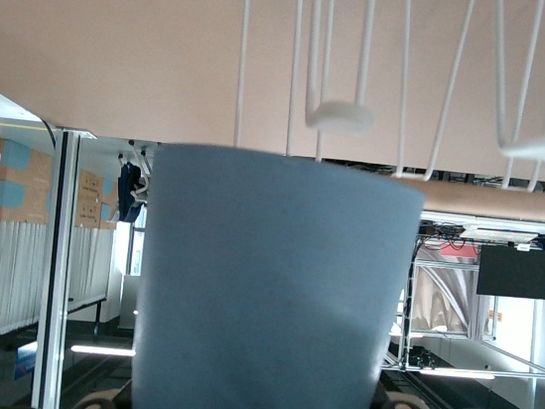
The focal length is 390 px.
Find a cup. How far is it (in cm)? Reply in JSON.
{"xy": [270, 308], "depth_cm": 9.3}
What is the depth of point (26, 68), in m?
0.505
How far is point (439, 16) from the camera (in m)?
0.319
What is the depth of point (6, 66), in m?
0.503
